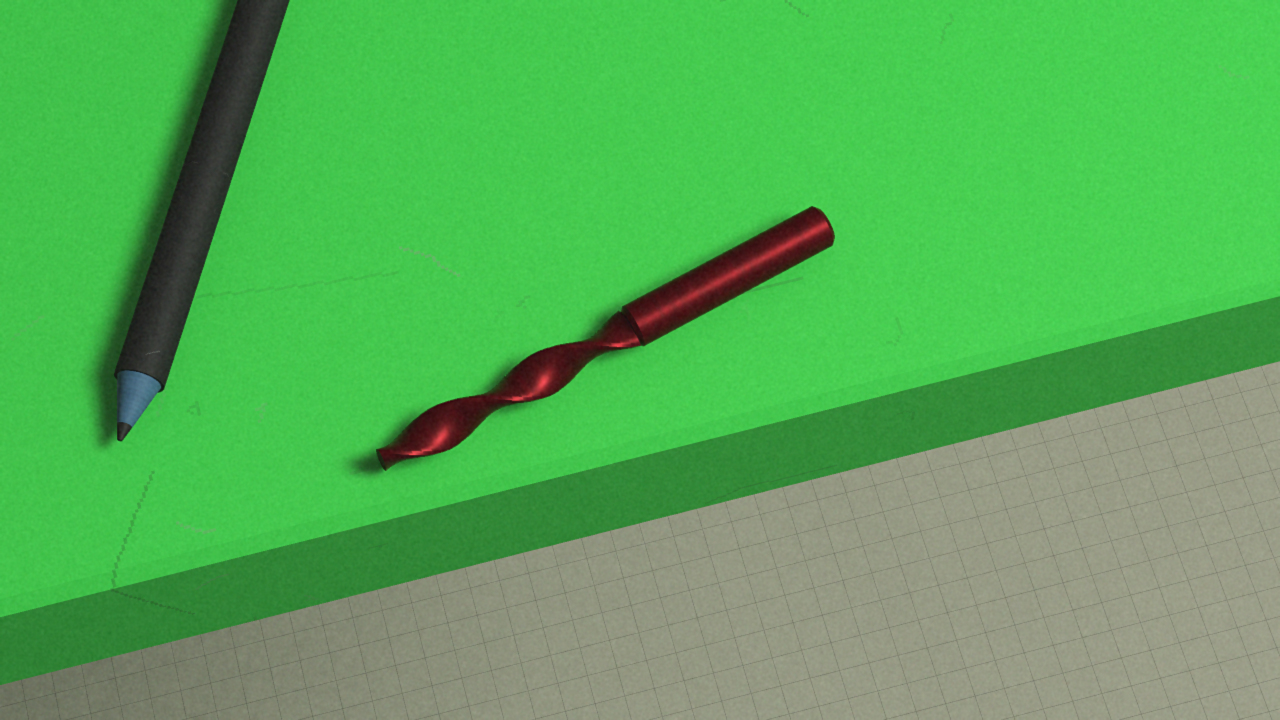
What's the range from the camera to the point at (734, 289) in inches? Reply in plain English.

I'd say 17.8 in.

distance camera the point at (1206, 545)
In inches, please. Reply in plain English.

Around 50.6 in.

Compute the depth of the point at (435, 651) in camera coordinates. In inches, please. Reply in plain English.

The depth is 50.1 in.

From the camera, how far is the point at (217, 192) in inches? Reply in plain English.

It's about 18.1 in away.

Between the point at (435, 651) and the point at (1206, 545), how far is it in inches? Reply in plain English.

~13.3 in

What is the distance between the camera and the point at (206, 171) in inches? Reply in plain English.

18.1 in.

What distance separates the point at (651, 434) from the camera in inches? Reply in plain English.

The depth is 17.6 in.

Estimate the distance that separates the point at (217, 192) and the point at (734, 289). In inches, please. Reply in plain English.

Estimated: 3.2 in.

